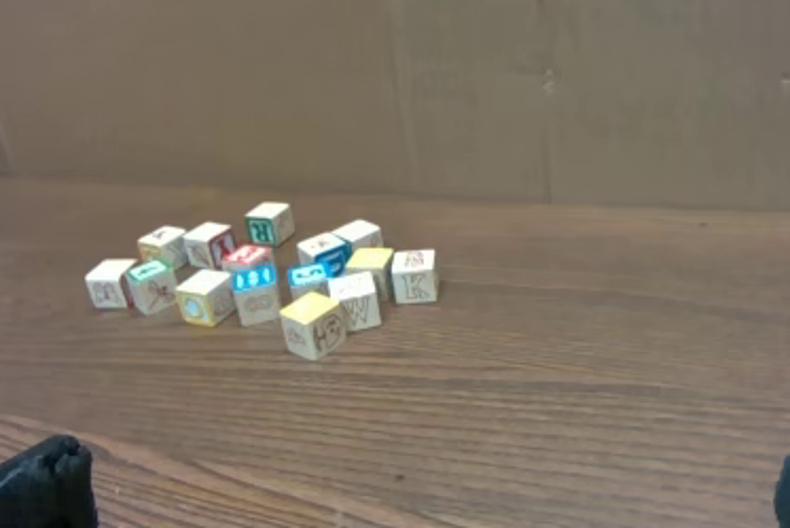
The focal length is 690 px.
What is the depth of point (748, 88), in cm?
55.2
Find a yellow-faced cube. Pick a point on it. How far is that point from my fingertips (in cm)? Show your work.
Where the fingertips would meet: pixel (449, 476), depth: about 9.5 cm
Yellow-faced cube: pixel (206, 302), depth: about 50.1 cm
Forward = object depth - fingertip depth = 50.1 - 9.5 = 40.6 cm
Right of the fingertips: about -17.8 cm
Down from the fingertips: about 2.2 cm
Total distance = sqrt(forward^2 + right^2 + down^2) = sqrt(40.6^2 + (-17.8)^2 + 2.2^2) = 44.4 cm
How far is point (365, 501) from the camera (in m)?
0.340
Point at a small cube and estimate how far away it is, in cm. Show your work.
Pixel: (314, 319)
Edges: (286, 344), (340, 308)
Apparent size = sqrt((340 - 286)^2 + (344 - 308)^2) = 65 px
True size: about 4.4 cm
Distance = focal length * true size / apparent size = 690 * 4.4 / 65 = 46.7 cm
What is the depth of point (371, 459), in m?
0.367
